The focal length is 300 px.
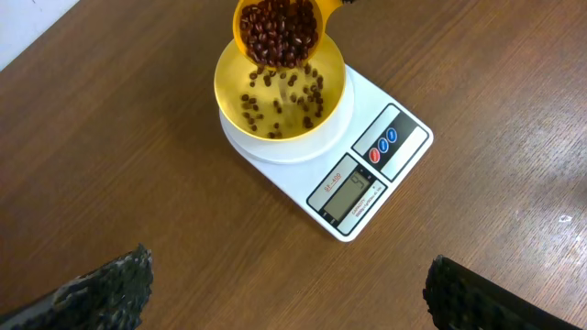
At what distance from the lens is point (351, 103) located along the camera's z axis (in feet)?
1.028

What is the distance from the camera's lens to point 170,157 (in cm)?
34.9

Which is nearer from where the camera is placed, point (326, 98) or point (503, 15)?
point (326, 98)

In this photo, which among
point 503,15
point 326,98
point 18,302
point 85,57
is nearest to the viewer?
point 326,98

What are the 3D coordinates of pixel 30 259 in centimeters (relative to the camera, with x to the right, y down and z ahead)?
(-29.9, 10.7, 33.4)

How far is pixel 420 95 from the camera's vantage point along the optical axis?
0.343 m

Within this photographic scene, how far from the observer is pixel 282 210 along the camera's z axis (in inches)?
12.81

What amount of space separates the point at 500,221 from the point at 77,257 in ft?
1.510

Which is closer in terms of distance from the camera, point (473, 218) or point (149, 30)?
point (473, 218)

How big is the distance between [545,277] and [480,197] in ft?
0.311

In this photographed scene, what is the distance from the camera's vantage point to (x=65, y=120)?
37.1 centimetres

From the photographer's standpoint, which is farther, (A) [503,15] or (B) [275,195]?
(A) [503,15]

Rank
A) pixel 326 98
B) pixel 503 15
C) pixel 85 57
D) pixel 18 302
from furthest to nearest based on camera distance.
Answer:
pixel 85 57 → pixel 503 15 → pixel 18 302 → pixel 326 98

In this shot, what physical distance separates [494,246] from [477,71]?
0.197 metres

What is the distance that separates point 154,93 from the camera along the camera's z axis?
37.0cm

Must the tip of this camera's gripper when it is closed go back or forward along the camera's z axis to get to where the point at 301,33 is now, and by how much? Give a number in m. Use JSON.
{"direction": "forward", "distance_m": 0.123}

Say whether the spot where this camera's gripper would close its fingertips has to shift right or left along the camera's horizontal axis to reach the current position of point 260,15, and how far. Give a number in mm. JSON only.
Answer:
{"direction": "left", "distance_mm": 24}

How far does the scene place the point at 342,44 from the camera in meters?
0.365

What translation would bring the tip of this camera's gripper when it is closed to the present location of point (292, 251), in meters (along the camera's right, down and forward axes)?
(-0.001, 0.057, 0.220)

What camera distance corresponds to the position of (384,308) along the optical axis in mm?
296

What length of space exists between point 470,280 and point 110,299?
3.67 inches

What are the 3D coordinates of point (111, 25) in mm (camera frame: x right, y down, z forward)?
(-247, -190, 399)

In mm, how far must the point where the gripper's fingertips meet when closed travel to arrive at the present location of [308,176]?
214

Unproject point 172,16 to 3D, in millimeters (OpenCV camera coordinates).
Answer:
(-162, -199, 394)

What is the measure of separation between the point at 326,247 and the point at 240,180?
0.119 m

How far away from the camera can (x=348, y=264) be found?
1.010 feet

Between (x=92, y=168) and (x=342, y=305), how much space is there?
32.7 cm
